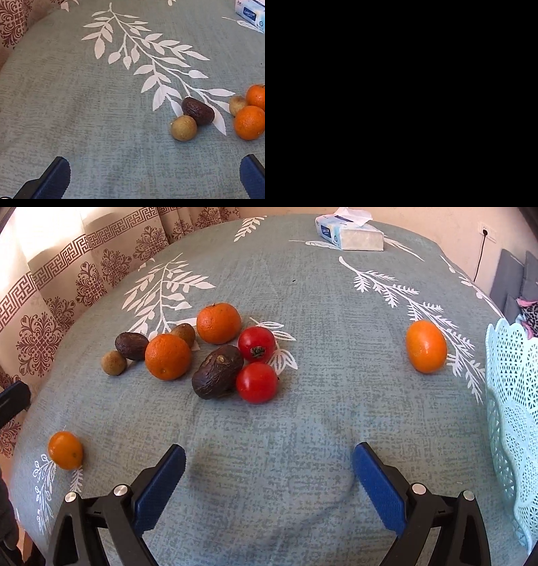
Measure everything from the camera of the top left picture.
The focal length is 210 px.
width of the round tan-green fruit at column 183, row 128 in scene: 2.7 cm.
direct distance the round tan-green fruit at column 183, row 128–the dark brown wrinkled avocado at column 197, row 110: 2.5 cm.
